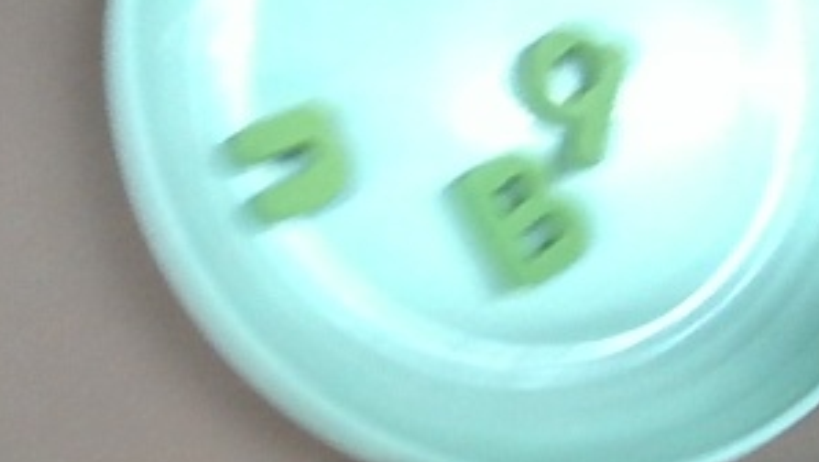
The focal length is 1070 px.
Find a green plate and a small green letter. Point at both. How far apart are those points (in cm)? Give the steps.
Green plate: at (537, 20), depth: about 26.2 cm
Small green letter: at (523, 224), depth: about 24.8 cm
Gap in the image plane: about 5.0 cm
Depth gap = 26.2 - 24.8 = 1.4 cm
Distance = sqrt(gap in the image plane^2 + depth gap^2) = sqrt(5.0^2 + 1.4^2) = 5.2 cm
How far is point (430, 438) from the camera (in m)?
0.229
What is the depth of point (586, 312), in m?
0.255
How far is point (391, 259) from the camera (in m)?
0.250
